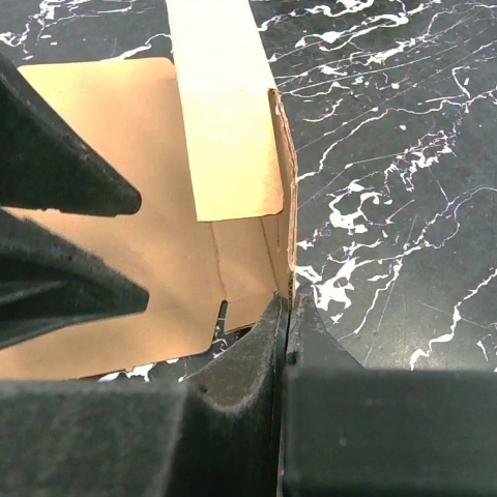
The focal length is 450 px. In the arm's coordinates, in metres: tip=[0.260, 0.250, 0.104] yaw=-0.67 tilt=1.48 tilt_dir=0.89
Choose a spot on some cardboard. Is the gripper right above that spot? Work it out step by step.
Cardboard: pixel (202, 247)
Where the gripper would land: (282, 392)
Offset right in the picture ≈ -0.049 m
Offset up in the picture ≈ 0.083 m
Picture right, in the arm's axes = (cos(yaw), sin(yaw)) = (cos(-0.67), sin(-0.67)) = (0.784, -0.621)
Picture up, in the arm's axes = (-sin(yaw), cos(yaw)) = (0.621, 0.784)
Move = offset right * picture right + offset up * picture up = -0.049 * (0.784, -0.621) + 0.083 * (0.621, 0.784) = (0.013, 0.096) m
Target = tip + move = (0.260, 0.250) + (0.013, 0.096) = (0.273, 0.346) m
Length of the move = sqrt(0.013^2 + 0.096^2) = 0.097 m
Lined up (within 0.02 m)? 0.097 >= 0.02, so no
